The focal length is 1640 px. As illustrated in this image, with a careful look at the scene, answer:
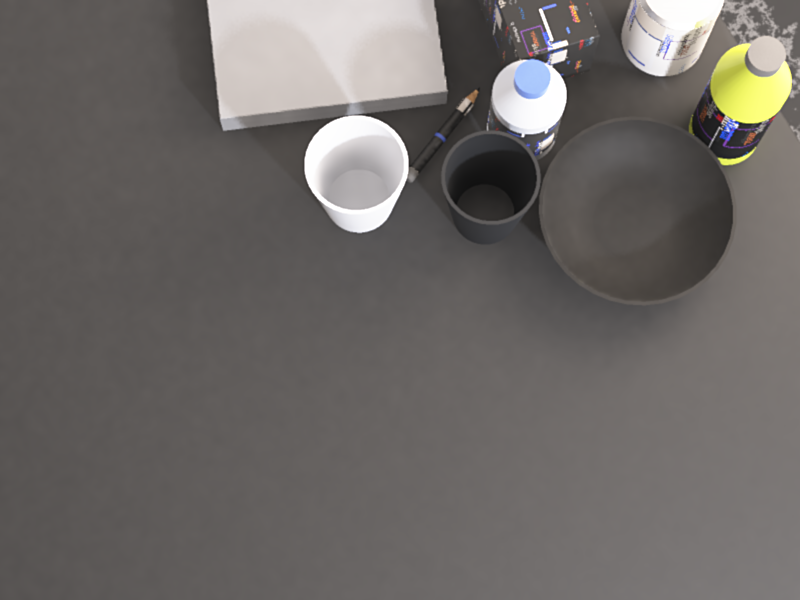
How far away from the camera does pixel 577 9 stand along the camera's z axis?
1409 millimetres

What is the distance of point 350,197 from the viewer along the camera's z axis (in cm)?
144.5

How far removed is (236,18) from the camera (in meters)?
1.46

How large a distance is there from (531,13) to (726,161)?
0.22 metres

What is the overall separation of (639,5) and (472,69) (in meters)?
0.17

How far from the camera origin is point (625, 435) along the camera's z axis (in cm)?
139.7

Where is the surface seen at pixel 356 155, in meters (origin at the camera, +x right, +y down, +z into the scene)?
(-0.038, -0.126, 1.427)

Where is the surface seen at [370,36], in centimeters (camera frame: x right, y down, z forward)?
(-2.6, -23.3, 145.5)

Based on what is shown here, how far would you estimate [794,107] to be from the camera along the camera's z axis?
7.507ft

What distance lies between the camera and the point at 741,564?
137.0 cm

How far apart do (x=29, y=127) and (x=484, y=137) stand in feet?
1.36

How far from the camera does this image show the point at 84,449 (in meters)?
1.39

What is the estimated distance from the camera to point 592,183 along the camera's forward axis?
4.747 feet

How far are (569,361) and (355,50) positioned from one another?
1.090 feet

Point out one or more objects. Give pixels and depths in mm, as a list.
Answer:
- cup (356, 171): 1451 mm
- bowl (637, 210): 1443 mm
